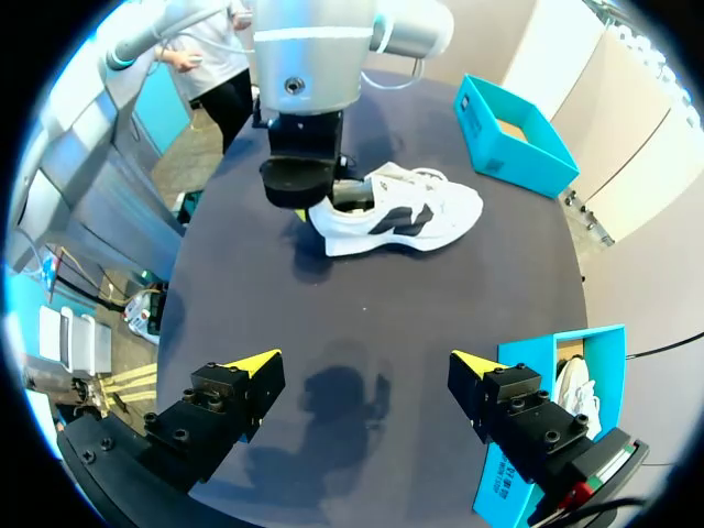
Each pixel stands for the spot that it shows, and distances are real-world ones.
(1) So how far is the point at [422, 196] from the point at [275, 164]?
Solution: I'd say 209 millimetres.
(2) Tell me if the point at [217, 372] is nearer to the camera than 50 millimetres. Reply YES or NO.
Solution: NO
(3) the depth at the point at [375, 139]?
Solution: Looks like 508 millimetres.
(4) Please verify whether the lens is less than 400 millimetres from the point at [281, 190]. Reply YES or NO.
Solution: YES
